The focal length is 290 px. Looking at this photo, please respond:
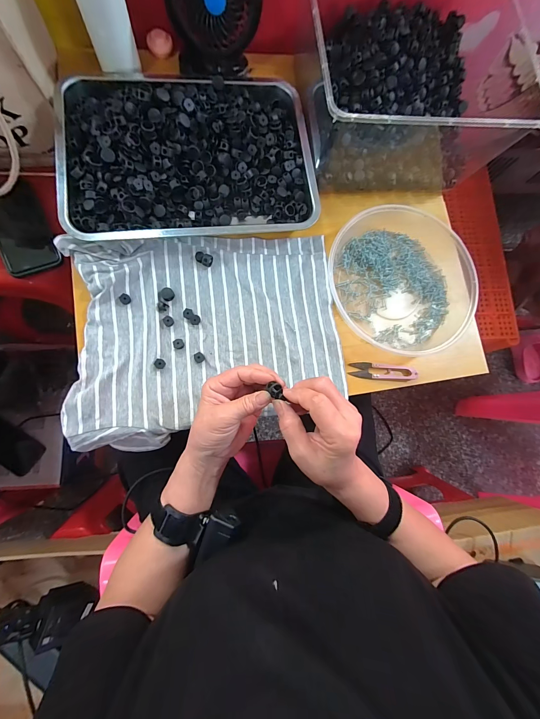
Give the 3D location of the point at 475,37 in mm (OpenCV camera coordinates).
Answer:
(365, -575, 524)

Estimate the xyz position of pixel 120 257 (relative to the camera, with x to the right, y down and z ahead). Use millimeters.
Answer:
(-207, -141, 409)

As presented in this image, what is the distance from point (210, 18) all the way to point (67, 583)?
96.4 centimetres

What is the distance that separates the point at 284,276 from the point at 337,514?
32.9cm

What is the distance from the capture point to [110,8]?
0.373m

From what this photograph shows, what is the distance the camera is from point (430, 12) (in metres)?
0.461

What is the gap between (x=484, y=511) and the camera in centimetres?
62.8

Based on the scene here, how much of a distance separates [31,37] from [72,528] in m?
0.805

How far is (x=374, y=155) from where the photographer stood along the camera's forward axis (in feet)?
1.491

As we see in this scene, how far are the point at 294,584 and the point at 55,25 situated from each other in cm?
79.2

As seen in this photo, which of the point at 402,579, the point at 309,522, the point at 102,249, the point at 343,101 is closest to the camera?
the point at 402,579

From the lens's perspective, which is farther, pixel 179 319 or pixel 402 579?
pixel 179 319

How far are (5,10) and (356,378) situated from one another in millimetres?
606

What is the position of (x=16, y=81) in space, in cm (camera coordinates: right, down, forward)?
(-32.5, -35.6, 37.7)

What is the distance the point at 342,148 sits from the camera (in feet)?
1.479

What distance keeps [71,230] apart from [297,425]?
0.371 m

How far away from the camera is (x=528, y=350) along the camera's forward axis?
40.90 inches

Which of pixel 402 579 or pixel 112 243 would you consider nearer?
pixel 402 579

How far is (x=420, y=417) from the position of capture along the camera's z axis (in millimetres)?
1004

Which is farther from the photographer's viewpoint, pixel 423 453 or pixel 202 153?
pixel 423 453

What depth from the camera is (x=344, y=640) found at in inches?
8.13

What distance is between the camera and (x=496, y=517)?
1.965ft

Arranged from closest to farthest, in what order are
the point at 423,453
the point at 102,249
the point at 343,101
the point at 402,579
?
the point at 402,579, the point at 102,249, the point at 343,101, the point at 423,453
